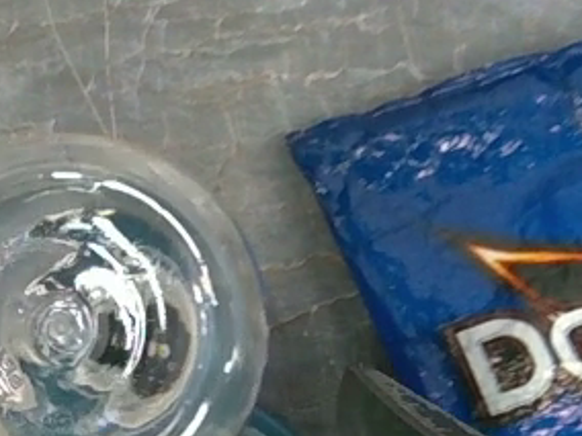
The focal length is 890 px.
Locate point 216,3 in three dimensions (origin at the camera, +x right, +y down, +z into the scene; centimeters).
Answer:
(-3.2, -8.8, 37.1)

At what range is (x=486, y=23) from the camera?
38.9 cm

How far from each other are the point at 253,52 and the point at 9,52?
0.100 m

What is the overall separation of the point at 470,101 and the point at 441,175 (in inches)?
1.27

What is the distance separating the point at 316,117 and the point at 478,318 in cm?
10.2

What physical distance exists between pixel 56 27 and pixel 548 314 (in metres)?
0.218

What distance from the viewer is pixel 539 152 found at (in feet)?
1.169

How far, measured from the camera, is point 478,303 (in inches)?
13.12

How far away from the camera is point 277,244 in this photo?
0.358 metres

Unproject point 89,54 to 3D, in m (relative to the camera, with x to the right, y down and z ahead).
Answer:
(-0.083, -0.067, 0.358)

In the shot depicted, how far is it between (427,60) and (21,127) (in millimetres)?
167

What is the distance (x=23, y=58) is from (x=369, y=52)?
5.55 inches

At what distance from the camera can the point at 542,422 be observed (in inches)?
12.73

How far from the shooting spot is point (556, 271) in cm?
33.9

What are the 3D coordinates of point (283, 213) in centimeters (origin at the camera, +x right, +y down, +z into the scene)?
(-0.5, -0.1, 36.0)

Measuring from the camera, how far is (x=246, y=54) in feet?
1.213

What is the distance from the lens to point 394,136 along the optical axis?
35.3 centimetres

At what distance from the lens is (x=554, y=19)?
394 millimetres
